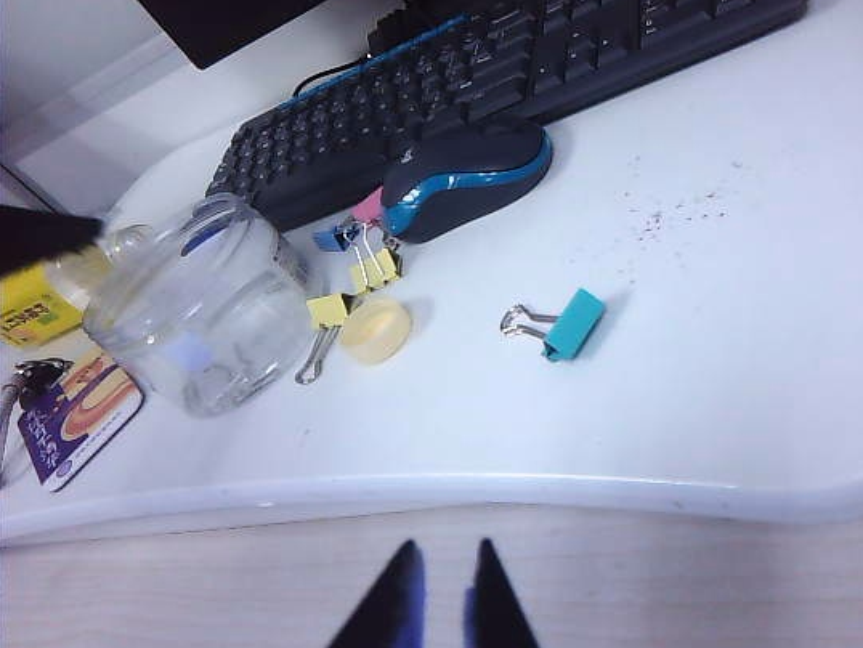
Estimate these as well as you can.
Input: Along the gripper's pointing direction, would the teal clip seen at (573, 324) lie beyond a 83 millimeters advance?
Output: Yes
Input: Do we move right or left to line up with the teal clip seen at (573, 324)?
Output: Right
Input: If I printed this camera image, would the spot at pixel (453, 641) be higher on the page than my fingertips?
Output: No
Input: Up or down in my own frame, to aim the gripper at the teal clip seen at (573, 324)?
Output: Down
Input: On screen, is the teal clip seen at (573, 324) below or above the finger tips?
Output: Above
